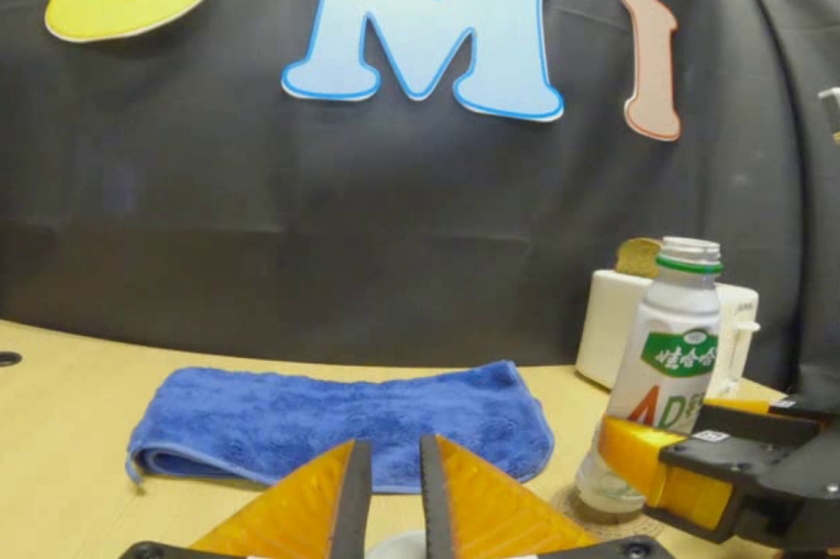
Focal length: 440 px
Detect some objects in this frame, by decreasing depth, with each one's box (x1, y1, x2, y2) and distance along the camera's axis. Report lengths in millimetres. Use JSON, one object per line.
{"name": "white container", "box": [575, 269, 759, 398], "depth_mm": 551}
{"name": "blue towel", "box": [127, 361, 553, 493], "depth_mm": 337}

